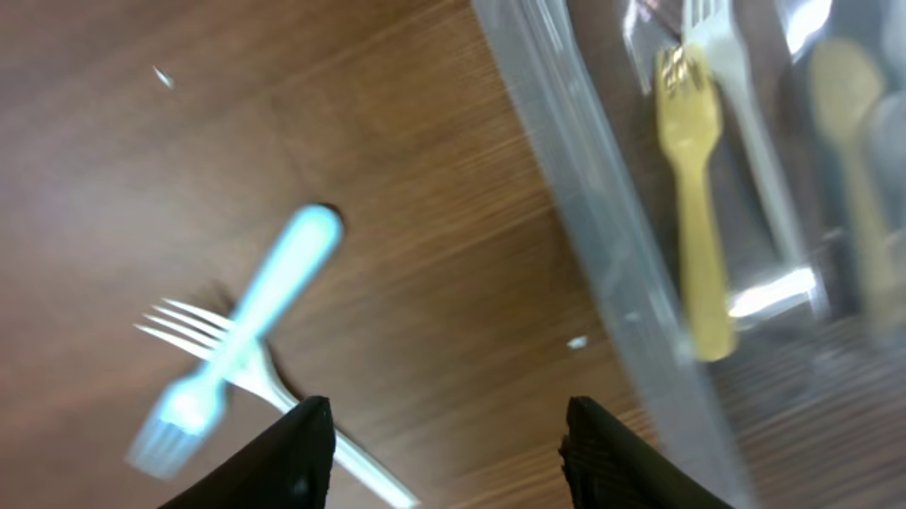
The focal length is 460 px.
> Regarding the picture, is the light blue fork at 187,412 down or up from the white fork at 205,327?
down
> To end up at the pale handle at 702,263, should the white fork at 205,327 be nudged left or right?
right
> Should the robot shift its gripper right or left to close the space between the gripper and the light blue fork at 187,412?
left
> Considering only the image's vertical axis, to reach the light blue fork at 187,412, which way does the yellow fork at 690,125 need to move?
down
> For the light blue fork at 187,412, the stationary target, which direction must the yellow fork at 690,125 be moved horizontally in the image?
left
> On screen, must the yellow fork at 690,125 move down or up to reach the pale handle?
down
